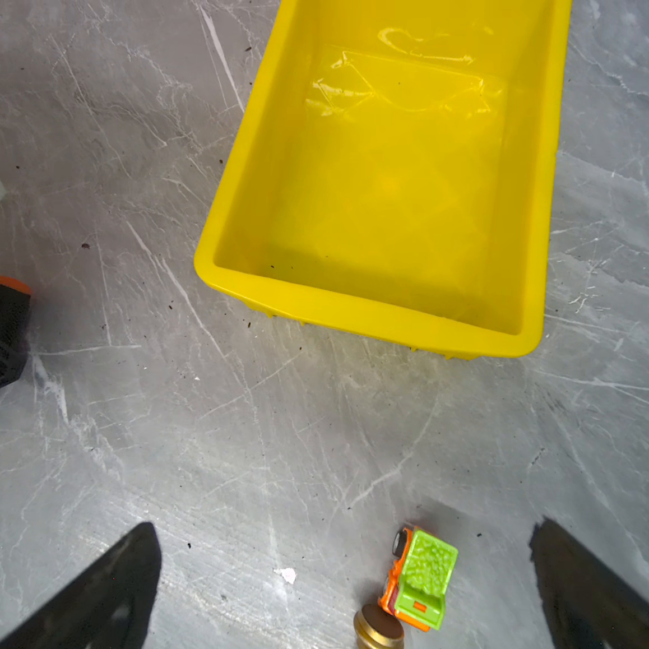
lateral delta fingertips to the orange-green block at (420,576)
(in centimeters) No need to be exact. right 4 cm
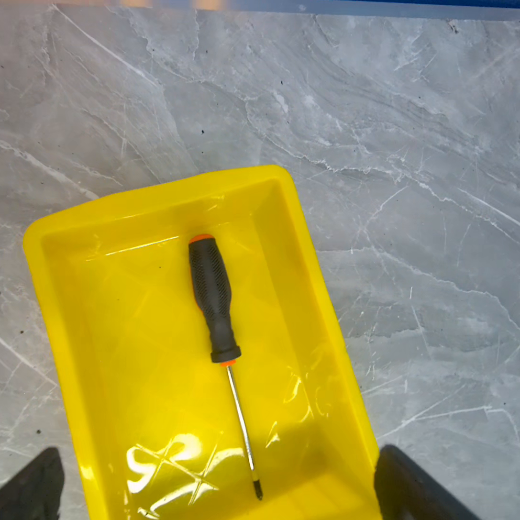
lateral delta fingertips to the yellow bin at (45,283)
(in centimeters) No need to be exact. left 11 cm
